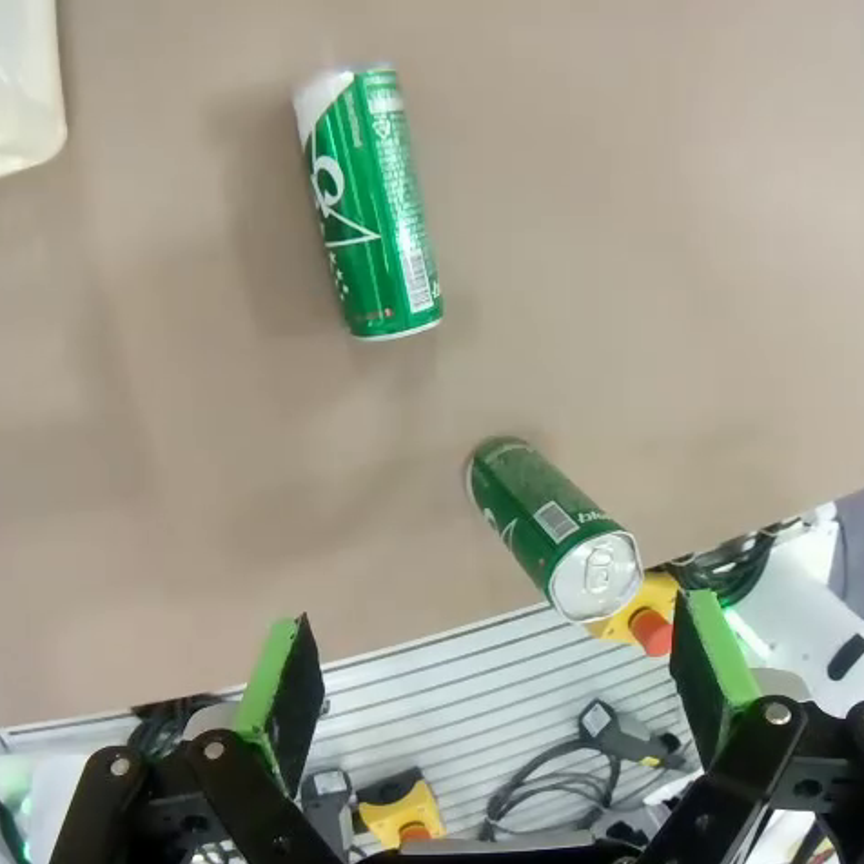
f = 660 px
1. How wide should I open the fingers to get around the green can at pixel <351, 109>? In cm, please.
I'd say 5.1 centimeters.
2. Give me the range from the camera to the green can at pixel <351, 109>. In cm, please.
I'd say 28.1 centimeters.
